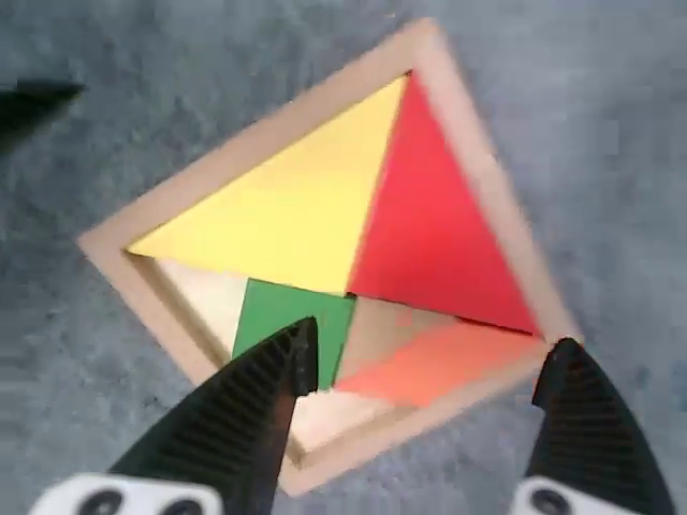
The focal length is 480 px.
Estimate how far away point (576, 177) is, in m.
0.15
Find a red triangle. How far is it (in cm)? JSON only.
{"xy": [427, 254], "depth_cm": 15.2}
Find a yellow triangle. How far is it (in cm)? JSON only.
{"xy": [284, 224], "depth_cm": 14.8}
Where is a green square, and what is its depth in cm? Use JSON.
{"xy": [273, 306], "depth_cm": 15.6}
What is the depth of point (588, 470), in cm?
7.9
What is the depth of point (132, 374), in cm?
17.3
